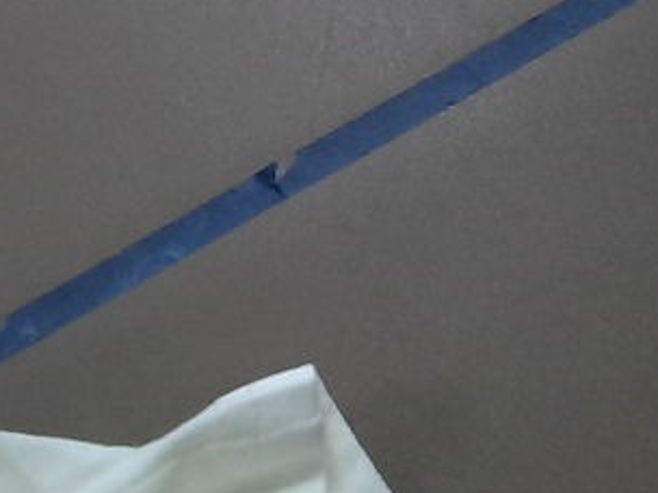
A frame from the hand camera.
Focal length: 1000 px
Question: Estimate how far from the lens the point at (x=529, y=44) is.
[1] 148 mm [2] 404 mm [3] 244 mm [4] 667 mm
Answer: [3]

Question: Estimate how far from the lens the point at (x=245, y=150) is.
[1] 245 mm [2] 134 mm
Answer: [1]

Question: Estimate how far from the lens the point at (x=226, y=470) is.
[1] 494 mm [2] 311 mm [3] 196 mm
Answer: [3]

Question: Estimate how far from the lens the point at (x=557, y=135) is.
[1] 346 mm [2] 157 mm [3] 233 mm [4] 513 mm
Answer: [3]

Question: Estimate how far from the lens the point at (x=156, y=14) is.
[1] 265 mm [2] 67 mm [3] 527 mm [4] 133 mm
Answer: [1]

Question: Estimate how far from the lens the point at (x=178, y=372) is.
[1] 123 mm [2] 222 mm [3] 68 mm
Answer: [2]

